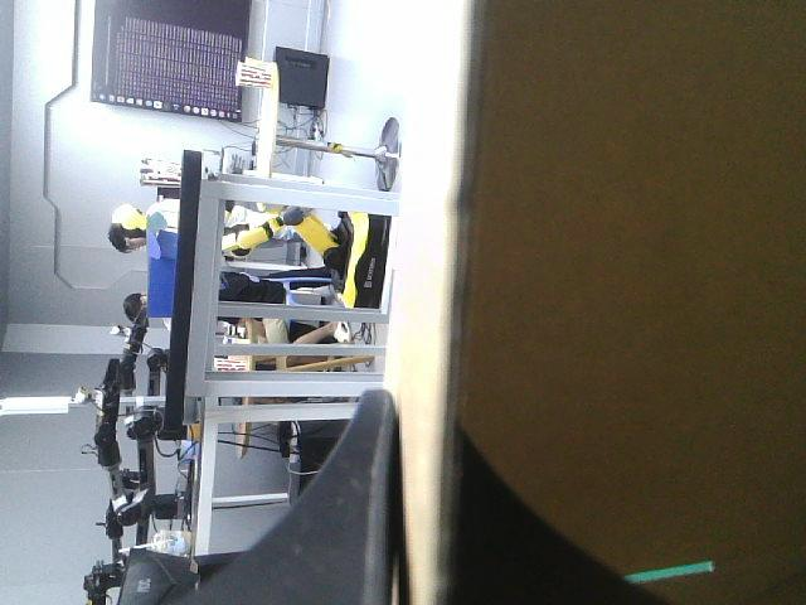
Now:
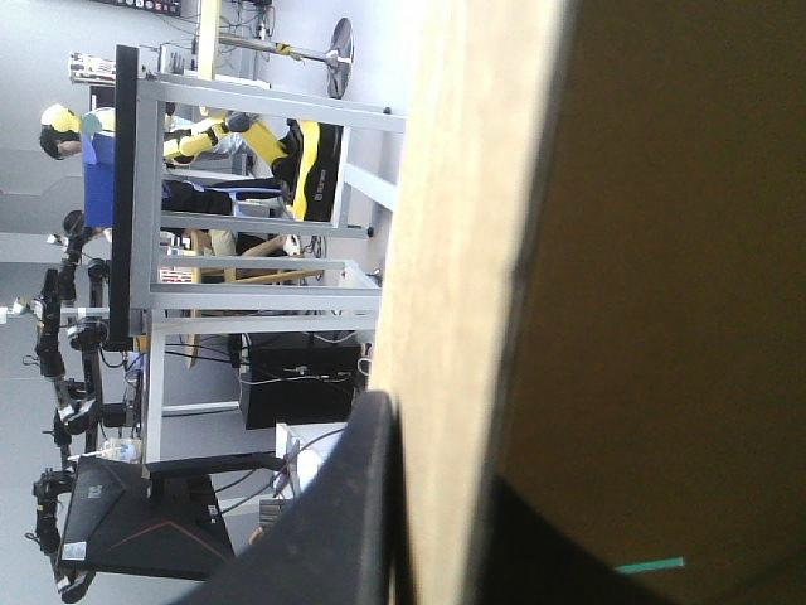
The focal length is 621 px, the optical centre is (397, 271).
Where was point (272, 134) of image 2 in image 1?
[324, 226]
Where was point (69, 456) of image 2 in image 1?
[120, 549]
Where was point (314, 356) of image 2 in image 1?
hidden
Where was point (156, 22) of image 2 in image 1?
[220, 128]
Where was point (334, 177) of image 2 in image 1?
[383, 264]
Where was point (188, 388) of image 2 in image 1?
[238, 479]
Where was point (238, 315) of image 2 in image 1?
[289, 403]
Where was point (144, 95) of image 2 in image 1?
[206, 194]
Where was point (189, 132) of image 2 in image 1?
[247, 227]
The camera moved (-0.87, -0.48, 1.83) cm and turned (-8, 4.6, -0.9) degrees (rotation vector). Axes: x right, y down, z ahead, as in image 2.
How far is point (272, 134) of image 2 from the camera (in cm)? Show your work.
In image 1: (324, 226)
Lens distortion: small
Without the rotation = (324, 226) rotated by (8, -4.6, 0.9) degrees = (272, 135)
Shift in y = 135 - 134 = 1 px, too small to triangulate
Depth ≈ 375.7 cm
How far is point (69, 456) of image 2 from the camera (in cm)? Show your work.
In image 1: (120, 549)
Lens distortion: small
Without the rotation = (120, 549) rotated by (8, -4.6, 0.9) degrees = (70, 454)
Shift in y = 454 - 456 = -2 px, too small to triangulate
Depth ≈ 278.2 cm
